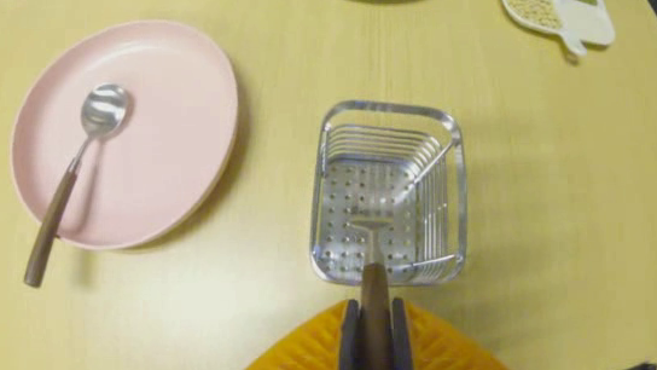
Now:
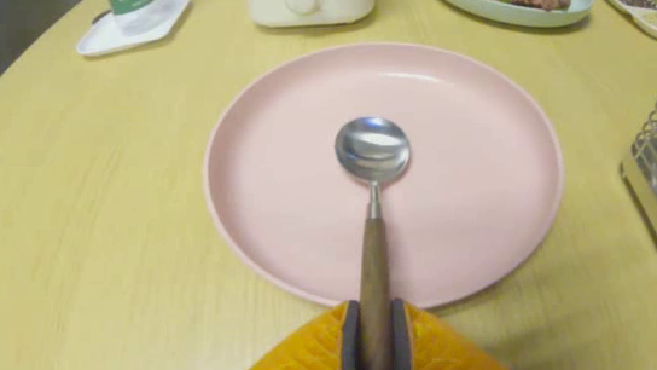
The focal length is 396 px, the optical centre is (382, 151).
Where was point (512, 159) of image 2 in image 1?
[208, 143]
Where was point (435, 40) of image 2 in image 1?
[240, 3]
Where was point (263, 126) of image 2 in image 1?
[67, 88]
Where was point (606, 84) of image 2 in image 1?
[382, 73]
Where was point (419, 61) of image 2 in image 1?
[187, 37]
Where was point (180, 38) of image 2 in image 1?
out of view
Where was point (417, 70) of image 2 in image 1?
[185, 45]
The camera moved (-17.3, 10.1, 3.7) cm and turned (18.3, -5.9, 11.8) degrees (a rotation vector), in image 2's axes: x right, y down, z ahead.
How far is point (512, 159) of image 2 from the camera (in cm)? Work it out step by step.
Match in image 1: (208, 143)
Lens distortion: too large to triangulate
Depth by eye: about 23.8 cm
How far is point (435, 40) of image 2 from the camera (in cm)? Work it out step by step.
Match in image 1: (240, 3)
Lens distortion: too large to triangulate
Depth by eye: about 36.1 cm
